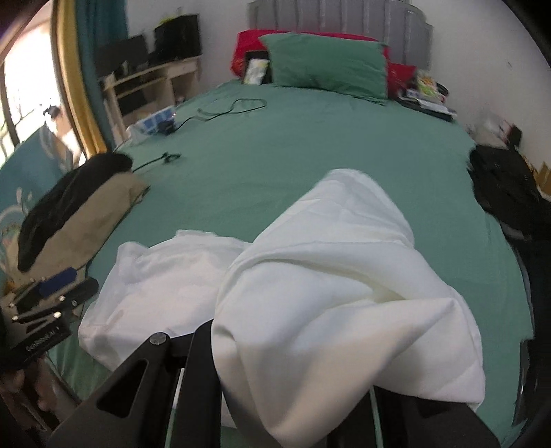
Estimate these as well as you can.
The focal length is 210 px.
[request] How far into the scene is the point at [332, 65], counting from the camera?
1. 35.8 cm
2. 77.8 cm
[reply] 2
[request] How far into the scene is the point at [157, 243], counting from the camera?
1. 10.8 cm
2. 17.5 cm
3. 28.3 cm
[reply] 3
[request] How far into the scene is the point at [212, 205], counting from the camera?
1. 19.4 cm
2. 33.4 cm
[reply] 2
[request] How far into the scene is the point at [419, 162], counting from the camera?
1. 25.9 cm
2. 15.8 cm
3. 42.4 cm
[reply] 3
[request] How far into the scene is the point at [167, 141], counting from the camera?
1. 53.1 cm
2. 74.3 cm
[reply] 1
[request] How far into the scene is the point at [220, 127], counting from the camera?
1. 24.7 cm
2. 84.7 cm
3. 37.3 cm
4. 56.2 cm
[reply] 4
